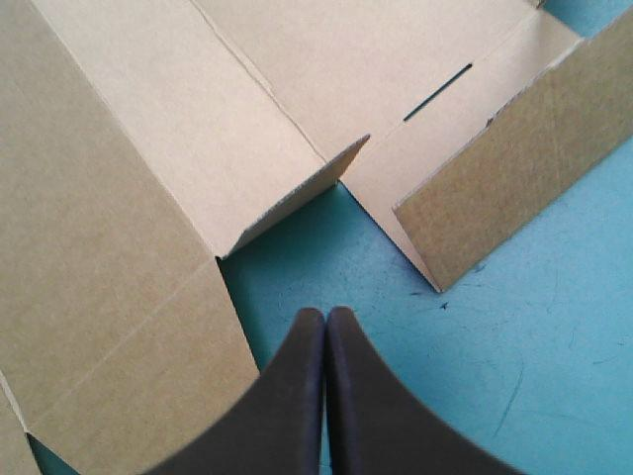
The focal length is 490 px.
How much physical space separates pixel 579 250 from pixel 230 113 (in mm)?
252

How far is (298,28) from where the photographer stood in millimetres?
368

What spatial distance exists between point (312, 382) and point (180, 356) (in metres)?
0.260

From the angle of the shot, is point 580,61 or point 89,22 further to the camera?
point 89,22

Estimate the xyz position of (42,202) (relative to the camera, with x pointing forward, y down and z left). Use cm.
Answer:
(35.4, -0.9, 19.6)

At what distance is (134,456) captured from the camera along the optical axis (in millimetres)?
317

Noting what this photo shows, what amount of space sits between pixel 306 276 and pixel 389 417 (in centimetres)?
25.8

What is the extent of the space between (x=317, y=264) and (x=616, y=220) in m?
0.191

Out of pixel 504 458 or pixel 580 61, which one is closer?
pixel 580 61

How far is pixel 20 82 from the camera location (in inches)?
14.69

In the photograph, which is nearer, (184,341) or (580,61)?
(580,61)

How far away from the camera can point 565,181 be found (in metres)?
0.306

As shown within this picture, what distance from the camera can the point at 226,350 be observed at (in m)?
0.317

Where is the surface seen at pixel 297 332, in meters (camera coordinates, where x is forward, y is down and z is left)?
(0.103, 0.025, 0.004)

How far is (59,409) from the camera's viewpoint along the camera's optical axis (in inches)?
13.04

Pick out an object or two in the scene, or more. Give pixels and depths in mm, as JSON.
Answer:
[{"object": "brown end wall", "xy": [514, 148], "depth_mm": 252}]

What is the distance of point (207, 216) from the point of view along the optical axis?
340mm

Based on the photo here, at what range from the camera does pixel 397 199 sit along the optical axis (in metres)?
0.330
